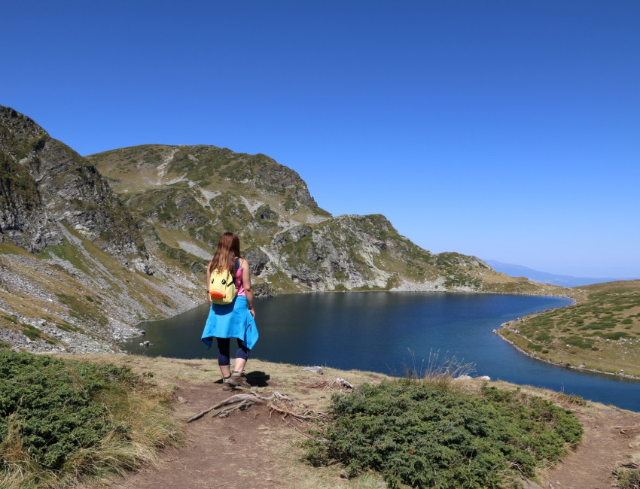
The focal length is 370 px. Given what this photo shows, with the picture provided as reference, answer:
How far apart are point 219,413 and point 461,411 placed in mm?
5651

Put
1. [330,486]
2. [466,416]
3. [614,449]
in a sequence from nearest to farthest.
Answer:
[330,486] → [466,416] → [614,449]

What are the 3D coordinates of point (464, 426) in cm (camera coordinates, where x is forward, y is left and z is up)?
(772, -306, -383)

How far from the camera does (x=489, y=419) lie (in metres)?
8.42

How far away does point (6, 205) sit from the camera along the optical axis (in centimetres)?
7562

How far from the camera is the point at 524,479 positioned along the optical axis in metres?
7.08

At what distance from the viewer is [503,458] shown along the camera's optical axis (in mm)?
7016

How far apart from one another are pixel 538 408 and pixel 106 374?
12.1 m

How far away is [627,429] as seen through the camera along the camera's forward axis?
11.0m

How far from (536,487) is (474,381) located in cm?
969

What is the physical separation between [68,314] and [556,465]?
66748 millimetres

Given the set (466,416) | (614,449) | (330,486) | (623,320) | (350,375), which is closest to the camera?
(330,486)

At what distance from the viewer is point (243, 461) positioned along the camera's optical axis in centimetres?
688

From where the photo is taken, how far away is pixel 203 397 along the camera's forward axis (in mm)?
10602

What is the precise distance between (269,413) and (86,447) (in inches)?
163

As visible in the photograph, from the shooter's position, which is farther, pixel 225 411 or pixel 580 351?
pixel 580 351

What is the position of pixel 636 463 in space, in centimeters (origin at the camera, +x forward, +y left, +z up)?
(848, -733, -508)

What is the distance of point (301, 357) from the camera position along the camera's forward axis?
2469 inches

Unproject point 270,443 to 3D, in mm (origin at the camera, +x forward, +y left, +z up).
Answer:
(7766, 1046, -4223)

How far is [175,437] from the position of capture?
734 cm

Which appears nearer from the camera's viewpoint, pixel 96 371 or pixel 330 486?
pixel 330 486

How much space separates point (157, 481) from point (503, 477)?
6096 millimetres

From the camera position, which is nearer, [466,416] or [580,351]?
[466,416]
